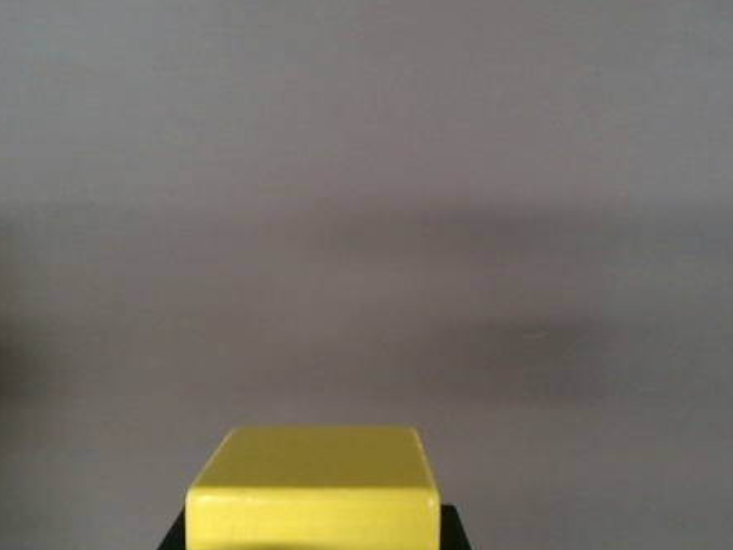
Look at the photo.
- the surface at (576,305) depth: 42.1 centimetres.
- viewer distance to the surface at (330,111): 38.5 centimetres.
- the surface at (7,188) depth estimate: 38.5 centimetres.
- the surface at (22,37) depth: 36.7 centimetres.
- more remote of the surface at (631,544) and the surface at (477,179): The surface at (631,544).
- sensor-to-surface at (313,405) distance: 42.7 centimetres.
